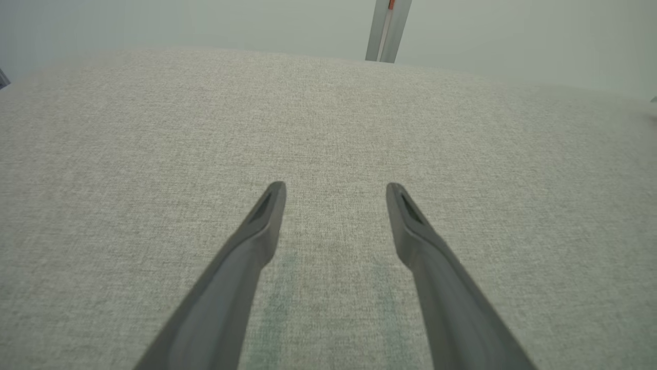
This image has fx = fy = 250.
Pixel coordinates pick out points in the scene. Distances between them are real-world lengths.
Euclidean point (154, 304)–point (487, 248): 0.183 m
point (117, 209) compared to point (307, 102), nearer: point (117, 209)
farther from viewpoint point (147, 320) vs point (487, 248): point (487, 248)
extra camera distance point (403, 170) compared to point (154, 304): 0.072 m
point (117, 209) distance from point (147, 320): 0.071 m
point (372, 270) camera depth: 0.134 m
